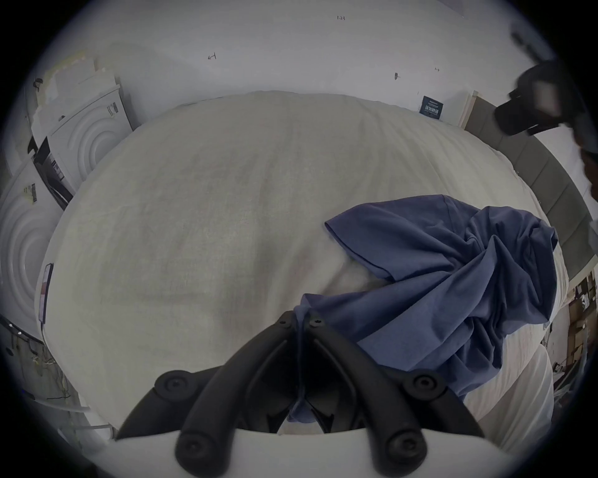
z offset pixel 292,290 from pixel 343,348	0.081 m
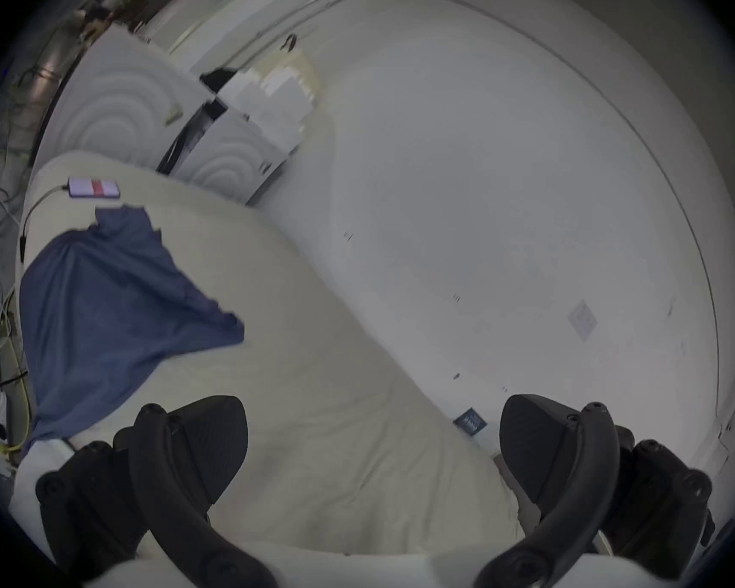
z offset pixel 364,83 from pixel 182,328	0.898 m
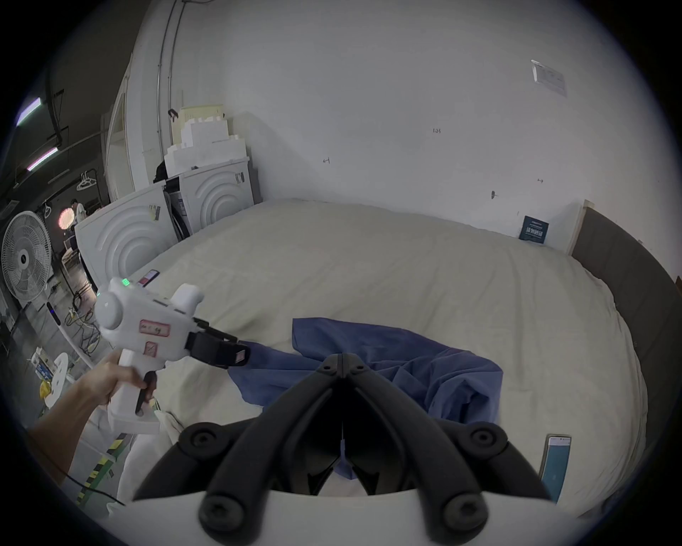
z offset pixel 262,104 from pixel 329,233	0.284 m
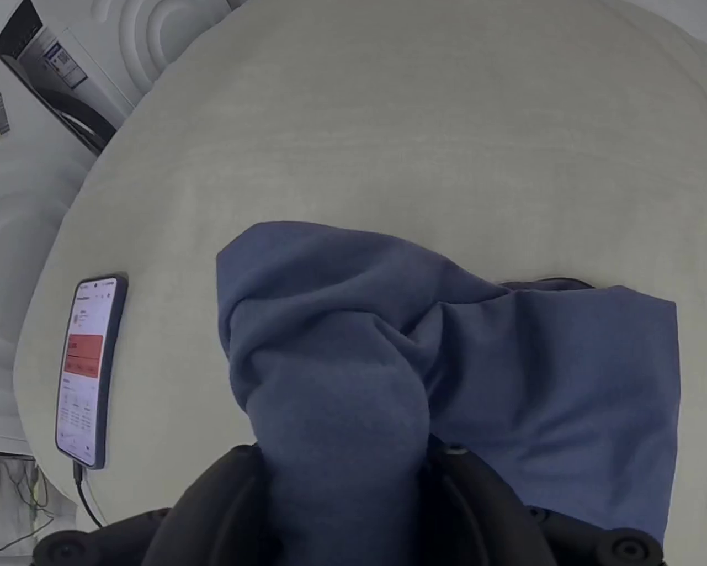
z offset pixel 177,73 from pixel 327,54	0.090 m
